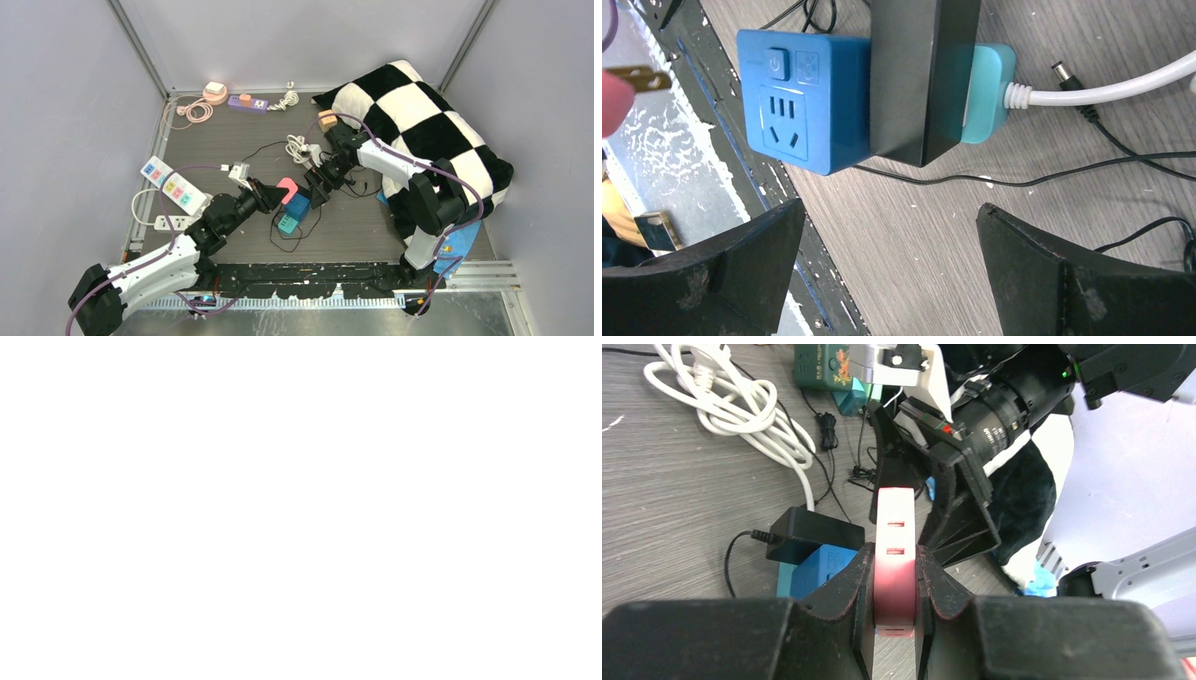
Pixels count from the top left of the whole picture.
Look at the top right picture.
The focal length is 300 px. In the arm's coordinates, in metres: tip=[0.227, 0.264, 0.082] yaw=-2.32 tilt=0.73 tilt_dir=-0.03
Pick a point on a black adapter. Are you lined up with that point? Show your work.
Black adapter: at (925, 70)
Where the gripper would land if lowered straight down: (943, 166)
Gap right in the image ≈ 0.020 m (measured in the arm's xy plane; from this camera angle, the point appears left of the landing spot)
Gap up in the image ≈ 0.065 m
Image right, in the arm's axes = (cos(yaw), sin(yaw)) = (cos(-2.32), sin(-2.32)) = (-0.681, -0.732)
Image up, in the arm's axes = (-sin(yaw), cos(yaw)) = (0.732, -0.681)
Move = gap right · image right + gap up · image up = 0.020 · (-0.681, -0.732) + 0.065 · (0.732, -0.681) = (0.034, -0.059) m
New position = tip + move = (0.227, 0.264) + (0.034, -0.059) = (0.261, 0.205) m
Length of the move = √(0.034² + (-0.059)²) = 0.068 m
Lined up (within 0.02 m)? 0.068 ≥ 0.02, so no
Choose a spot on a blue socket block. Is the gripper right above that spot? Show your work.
Blue socket block: at (791, 105)
Where the gripper would land if lowered straight down: (943, 166)
Gap right in the image ≈ -0.037 m
Gap up in the image ≈ 0.050 m
Image right, in the arm's axes = (cos(yaw), sin(yaw)) = (cos(-2.32), sin(-2.32)) = (-0.681, -0.732)
Image up, in the arm's axes = (-sin(yaw), cos(yaw)) = (0.732, -0.681)
Move = gap right · image right + gap up · image up = -0.037 · (-0.681, -0.732) + 0.050 · (0.732, -0.681) = (0.062, -0.007) m
New position = tip + move = (0.227, 0.264) + (0.062, -0.007) = (0.289, 0.257) m
Length of the move = √(0.062² + (-0.007)²) = 0.062 m
Lined up (within 0.02 m)? 0.062 ≥ 0.02, so no
